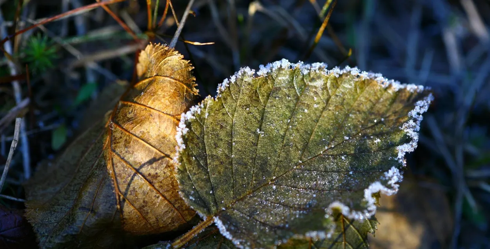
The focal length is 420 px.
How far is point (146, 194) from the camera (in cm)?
9.6
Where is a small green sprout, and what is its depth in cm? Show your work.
Pixel: (39, 54)
Opposite edges: (37, 33), (41, 71)
Size in pixels = √((41 - 37)² + (71 - 33)²) = 38 px
Physical size ≈ 1.2 cm
Depth = focal length · physical size / size in pixels = 420 · 1.2 / 38 = 13.3 cm
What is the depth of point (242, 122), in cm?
9.6
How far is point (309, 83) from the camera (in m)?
0.097
